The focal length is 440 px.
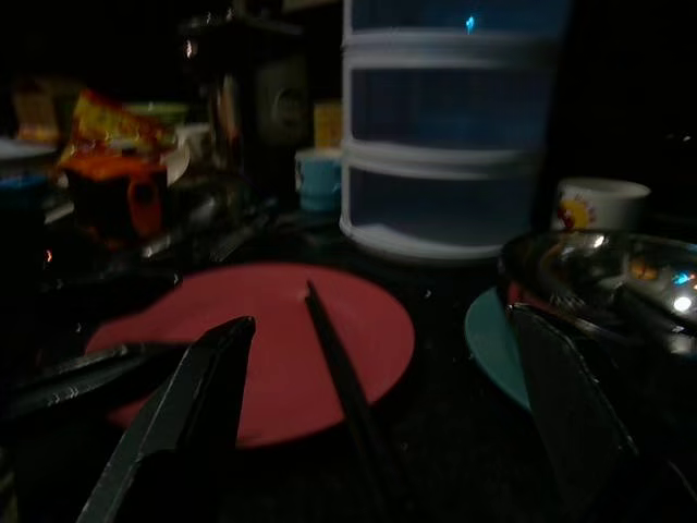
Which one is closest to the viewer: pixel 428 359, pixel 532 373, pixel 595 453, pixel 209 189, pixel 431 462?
pixel 595 453

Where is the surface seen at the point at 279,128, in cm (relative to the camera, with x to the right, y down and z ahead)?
(-11.2, -19.3, 69.2)

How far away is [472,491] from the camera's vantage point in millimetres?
193

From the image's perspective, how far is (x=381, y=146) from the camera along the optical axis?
17.88 inches

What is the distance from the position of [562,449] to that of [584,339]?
0.021 m

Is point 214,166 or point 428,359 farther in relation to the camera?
point 214,166

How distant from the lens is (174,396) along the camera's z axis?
74 mm

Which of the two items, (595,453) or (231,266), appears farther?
(231,266)

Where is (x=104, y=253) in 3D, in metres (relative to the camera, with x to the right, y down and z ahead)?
(-0.249, 0.003, 0.439)

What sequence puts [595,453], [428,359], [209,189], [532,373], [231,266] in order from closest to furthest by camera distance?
1. [595,453]
2. [532,373]
3. [428,359]
4. [231,266]
5. [209,189]

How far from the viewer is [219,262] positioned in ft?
1.406

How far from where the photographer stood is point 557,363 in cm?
8.7

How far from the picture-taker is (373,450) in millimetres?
207

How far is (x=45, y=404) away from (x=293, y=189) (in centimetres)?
58.1

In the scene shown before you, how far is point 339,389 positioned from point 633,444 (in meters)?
0.191

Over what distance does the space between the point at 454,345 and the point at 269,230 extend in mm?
299

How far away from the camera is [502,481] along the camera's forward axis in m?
0.200

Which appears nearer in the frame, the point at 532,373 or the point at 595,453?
the point at 595,453

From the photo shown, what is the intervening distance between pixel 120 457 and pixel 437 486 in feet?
0.549

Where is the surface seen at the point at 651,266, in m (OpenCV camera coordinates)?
(0.193, 0.010, 0.281)

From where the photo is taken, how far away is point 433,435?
0.225m

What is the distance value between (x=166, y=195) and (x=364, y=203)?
0.800 feet

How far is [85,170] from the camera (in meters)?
0.473
